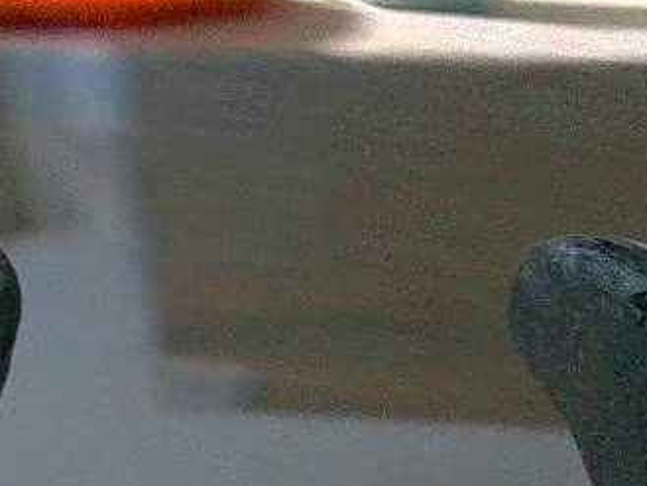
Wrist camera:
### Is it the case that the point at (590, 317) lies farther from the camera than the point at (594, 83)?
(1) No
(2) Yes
1

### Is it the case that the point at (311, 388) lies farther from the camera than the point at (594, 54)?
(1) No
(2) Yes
2

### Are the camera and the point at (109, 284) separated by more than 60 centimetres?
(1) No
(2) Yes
1

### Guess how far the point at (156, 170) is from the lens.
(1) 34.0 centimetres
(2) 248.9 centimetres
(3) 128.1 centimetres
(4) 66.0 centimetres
1

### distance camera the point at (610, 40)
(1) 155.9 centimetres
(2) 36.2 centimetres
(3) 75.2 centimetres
2

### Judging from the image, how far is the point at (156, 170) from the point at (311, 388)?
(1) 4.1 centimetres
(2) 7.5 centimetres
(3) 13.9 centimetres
3

